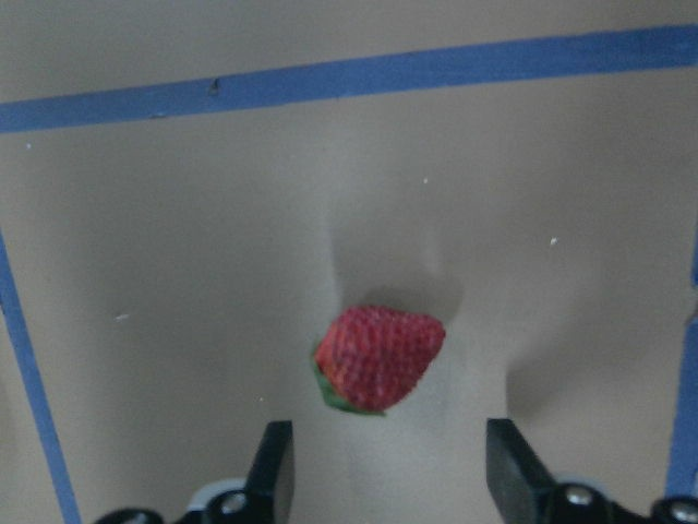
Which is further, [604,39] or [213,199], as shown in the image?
[213,199]

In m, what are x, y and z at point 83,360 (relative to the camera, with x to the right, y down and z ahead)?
(-0.100, 0.036, 0.190)

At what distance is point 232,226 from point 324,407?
68 millimetres

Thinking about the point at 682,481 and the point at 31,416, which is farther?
the point at 31,416

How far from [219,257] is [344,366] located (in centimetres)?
5.4

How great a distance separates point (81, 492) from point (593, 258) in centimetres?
21.7

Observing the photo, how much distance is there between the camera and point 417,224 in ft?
0.479

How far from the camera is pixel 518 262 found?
14.3cm

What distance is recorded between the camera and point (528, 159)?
13.4cm

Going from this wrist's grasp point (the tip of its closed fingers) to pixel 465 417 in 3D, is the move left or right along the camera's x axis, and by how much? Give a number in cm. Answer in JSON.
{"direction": "right", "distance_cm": 2.4}

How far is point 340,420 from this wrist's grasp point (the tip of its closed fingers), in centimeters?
2.0

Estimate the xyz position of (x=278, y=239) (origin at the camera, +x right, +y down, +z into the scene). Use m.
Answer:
(-0.022, -0.008, 0.158)

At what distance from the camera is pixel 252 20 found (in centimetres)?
14.1

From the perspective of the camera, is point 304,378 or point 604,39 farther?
point 304,378

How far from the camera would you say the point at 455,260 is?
0.481 ft

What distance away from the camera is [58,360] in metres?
0.193

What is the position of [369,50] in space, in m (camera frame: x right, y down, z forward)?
(0.005, -0.057, 0.136)

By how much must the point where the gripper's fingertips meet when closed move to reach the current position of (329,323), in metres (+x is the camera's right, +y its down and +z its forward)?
(-0.019, -0.039, 0.001)

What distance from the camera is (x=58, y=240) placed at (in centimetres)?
17.7

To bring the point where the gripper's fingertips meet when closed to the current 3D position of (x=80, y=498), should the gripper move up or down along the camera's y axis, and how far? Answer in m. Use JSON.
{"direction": "down", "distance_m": 0.041}

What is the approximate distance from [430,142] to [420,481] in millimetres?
112

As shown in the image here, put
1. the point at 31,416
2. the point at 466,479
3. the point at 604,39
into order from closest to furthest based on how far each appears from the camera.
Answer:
1. the point at 604,39
2. the point at 466,479
3. the point at 31,416

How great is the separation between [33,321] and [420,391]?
0.480 ft

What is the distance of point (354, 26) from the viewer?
0.135 meters

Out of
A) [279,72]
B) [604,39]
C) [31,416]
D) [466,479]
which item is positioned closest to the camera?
[604,39]

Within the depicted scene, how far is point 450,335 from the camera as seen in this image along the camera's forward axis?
0.504 ft

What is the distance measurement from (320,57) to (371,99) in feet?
0.060
